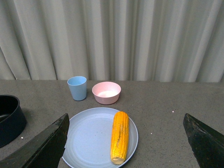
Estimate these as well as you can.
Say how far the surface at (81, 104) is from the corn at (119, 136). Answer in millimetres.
254 mm

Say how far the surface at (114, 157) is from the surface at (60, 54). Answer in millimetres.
545 mm

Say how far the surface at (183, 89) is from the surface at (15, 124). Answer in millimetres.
697 mm

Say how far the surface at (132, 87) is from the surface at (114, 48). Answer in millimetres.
212 mm

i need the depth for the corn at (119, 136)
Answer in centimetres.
36.9 cm

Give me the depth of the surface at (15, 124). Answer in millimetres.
425 mm

